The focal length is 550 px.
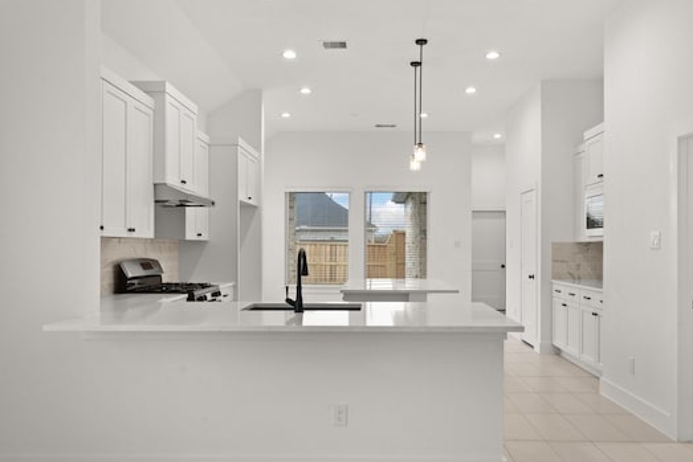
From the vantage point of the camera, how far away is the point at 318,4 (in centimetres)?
435

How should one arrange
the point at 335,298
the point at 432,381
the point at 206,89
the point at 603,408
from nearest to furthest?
the point at 432,381 → the point at 603,408 → the point at 206,89 → the point at 335,298

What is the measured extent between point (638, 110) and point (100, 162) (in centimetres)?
360

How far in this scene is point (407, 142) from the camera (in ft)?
29.5

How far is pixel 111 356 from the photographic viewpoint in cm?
284

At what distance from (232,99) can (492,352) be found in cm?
497

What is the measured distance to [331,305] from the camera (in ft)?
11.1

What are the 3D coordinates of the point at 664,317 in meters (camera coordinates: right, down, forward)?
(2.09, 0.57, 3.50)

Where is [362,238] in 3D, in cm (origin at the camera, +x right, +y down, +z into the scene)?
(27, 13, 892)

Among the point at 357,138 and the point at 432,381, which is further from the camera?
the point at 357,138

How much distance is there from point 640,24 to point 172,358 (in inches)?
151

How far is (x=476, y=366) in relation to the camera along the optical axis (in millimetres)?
2743

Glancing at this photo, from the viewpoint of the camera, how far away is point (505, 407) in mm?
4103

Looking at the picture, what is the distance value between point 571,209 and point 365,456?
4493mm

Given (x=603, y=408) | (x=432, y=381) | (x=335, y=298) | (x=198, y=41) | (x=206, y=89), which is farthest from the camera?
(x=335, y=298)

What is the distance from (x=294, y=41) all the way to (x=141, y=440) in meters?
3.71

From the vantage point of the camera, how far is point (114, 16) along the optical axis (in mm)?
4018

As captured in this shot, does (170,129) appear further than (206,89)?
No

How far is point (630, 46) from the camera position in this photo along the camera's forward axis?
13.3ft

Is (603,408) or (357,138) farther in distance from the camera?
(357,138)

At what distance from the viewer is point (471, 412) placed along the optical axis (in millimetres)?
2735

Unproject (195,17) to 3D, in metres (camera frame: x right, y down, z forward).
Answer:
(-1.24, -1.76, 4.63)

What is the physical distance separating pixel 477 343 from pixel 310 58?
3828 mm
